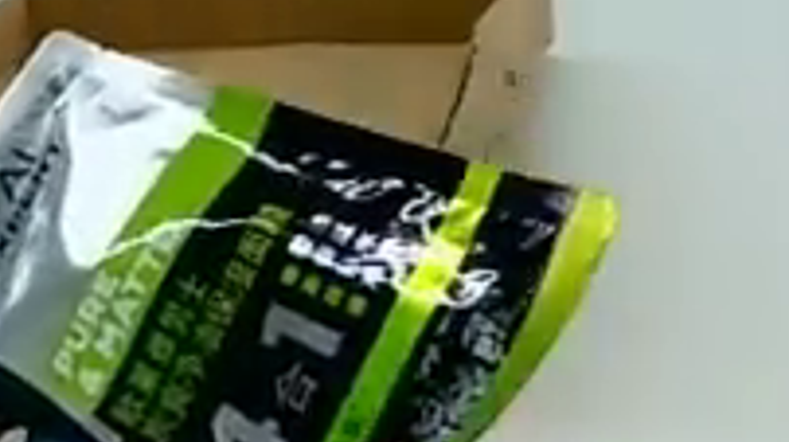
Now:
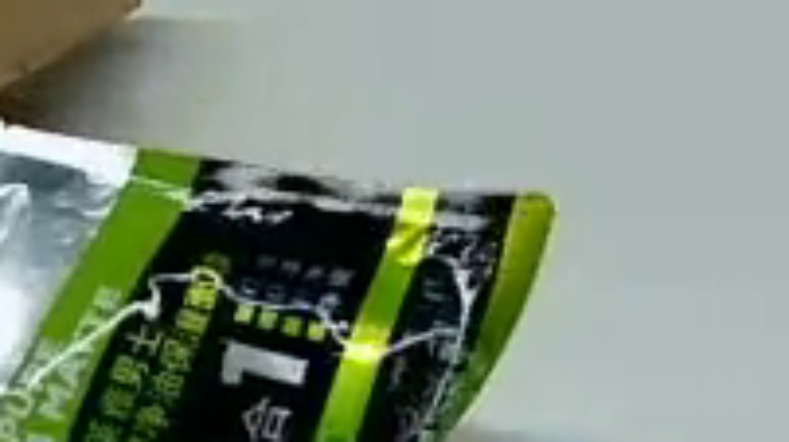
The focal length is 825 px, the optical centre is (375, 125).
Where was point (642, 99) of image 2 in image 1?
out of view
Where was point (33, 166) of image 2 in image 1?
moved
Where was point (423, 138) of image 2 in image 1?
out of view
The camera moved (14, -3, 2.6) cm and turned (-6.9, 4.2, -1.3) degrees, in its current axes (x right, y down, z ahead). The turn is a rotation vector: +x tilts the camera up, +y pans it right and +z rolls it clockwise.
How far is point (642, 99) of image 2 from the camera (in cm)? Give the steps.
Same point in image 1: out of view, so can't triangulate
Depth by eye ≈ 24.8 cm
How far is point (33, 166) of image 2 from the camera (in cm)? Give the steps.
Same point in image 1: it moved, so can't triangulate
Depth by eye ≈ 17.5 cm
